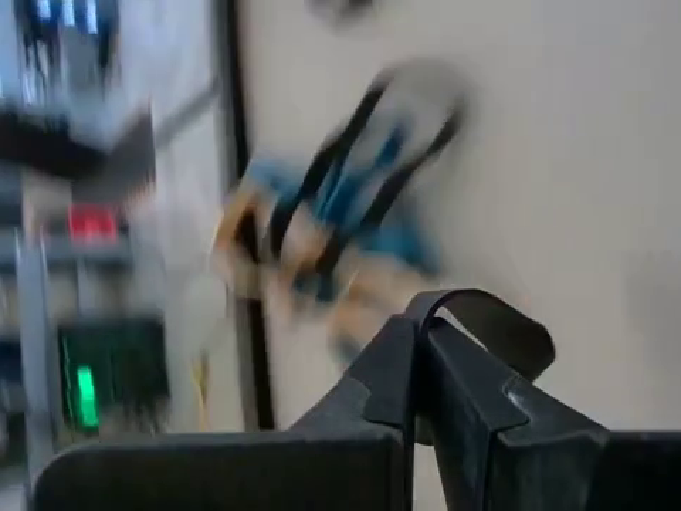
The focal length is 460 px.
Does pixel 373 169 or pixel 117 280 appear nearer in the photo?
pixel 373 169

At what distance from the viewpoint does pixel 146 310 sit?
2.669 metres

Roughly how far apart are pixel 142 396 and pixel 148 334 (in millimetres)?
329

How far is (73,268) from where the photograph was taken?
2.630 meters

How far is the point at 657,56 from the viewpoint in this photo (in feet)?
0.570

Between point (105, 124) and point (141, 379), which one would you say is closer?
point (141, 379)

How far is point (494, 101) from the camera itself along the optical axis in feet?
0.743

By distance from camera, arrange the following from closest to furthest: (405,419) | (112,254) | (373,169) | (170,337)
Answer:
(405,419)
(373,169)
(170,337)
(112,254)

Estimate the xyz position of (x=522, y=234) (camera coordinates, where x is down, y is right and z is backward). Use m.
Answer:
(-0.010, 0.088, -0.215)

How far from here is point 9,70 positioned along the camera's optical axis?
2729mm

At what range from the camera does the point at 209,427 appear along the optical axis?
2.176 meters

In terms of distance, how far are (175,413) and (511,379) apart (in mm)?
2645

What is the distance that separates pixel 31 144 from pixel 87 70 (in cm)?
57.3

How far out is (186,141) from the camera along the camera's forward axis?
2.290 metres

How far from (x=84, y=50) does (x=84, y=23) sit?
0.530 feet

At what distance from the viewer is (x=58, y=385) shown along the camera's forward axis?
2.326 m

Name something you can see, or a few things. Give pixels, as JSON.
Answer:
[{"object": "black band", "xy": [488, 315]}]

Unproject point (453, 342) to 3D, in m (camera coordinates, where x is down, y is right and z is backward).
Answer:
(0.017, 0.022, -0.088)
